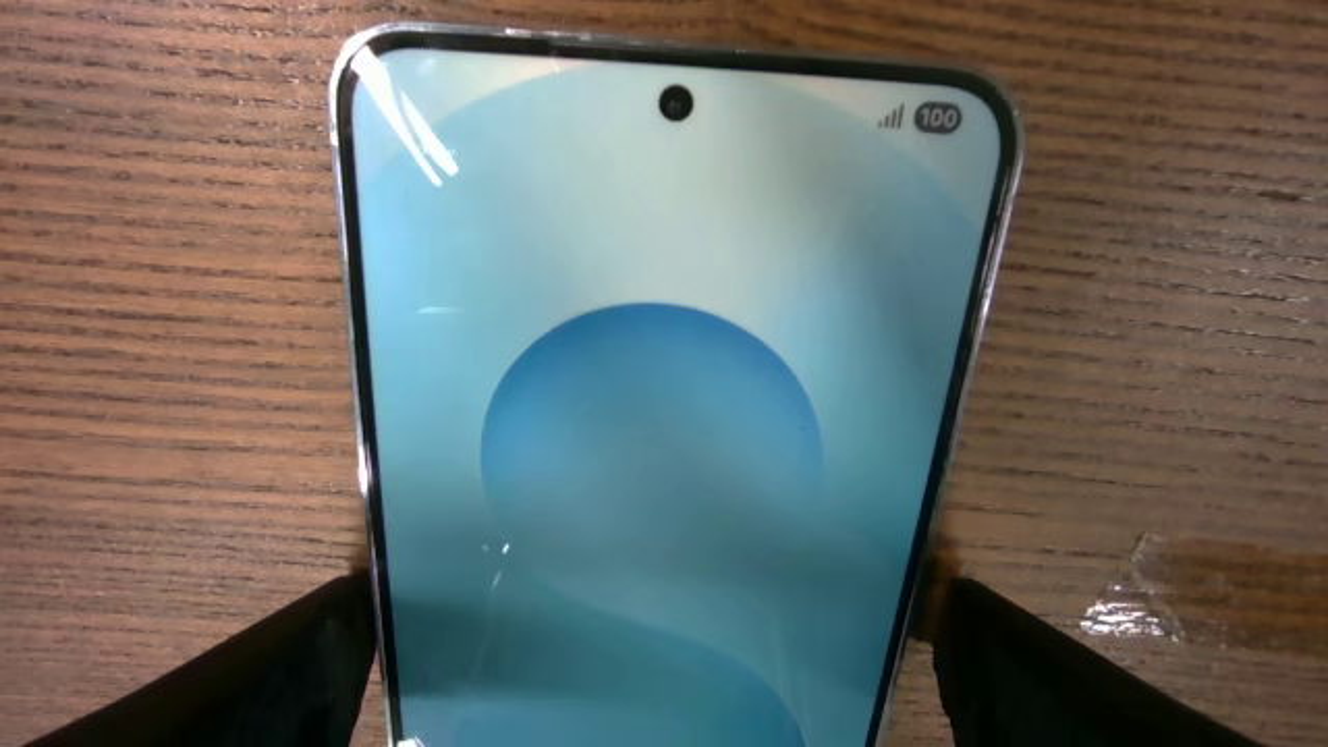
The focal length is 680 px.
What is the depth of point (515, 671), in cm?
9.3
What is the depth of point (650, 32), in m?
0.072
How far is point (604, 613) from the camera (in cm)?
9.0
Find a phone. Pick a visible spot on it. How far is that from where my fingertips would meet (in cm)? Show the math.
Where the fingertips would meet: at (658, 613), depth ≈ 9.5 cm
Phone: at (671, 231), depth ≈ 7.3 cm
Ahead = object depth − fingertip depth = 7.3 − 9.5 = -2.2 cm
Right of the fingertips ≈ 0.2 cm
Down from the fingertips ≈ -4.9 cm
Straight-line distance = √(ahead² + right² + down²) = √((-2.2)² + 0.2² + (-4.9)²) = 5.4 cm
